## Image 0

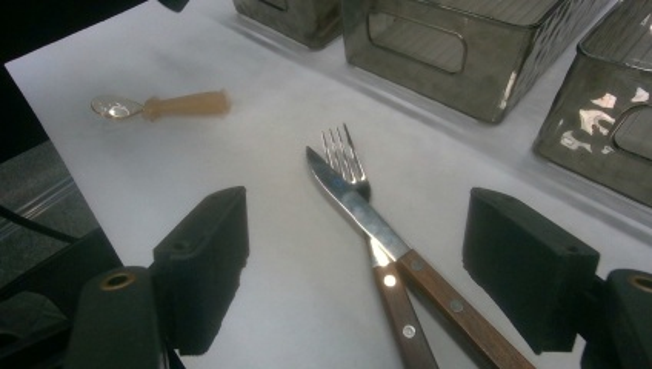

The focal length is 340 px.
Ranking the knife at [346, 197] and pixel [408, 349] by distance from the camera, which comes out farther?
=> Probably the knife at [346, 197].
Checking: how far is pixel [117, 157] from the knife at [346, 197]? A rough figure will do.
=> About 0.20 m.
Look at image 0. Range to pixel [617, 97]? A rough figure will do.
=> Somewhere near 0.17 m.
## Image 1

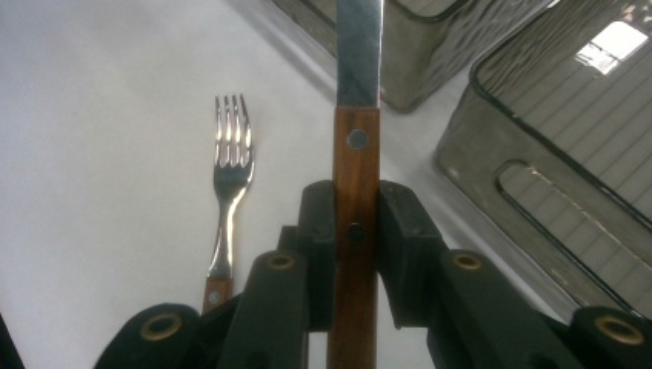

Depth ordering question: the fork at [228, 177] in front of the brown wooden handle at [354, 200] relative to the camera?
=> Nope
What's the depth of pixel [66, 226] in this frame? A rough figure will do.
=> That's 0.20 m.
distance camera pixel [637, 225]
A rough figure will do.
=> 0.11 m, roughly.
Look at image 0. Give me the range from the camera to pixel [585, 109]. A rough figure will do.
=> 0.18 m or so.
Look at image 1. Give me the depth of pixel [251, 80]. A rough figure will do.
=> The camera is 0.22 m from pixel [251, 80].
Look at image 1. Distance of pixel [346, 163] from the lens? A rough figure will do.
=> 0.08 m, roughly.
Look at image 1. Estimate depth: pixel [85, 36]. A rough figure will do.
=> Somewhere near 0.25 m.
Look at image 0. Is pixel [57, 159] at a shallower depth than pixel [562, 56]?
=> Nope
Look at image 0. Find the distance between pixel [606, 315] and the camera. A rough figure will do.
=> Maybe 0.06 m.
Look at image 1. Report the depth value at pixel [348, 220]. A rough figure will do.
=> The camera is 0.08 m from pixel [348, 220].
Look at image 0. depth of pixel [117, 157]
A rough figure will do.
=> I'd estimate 0.28 m.
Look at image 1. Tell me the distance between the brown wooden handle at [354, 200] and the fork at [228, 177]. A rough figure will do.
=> About 0.13 m apart.
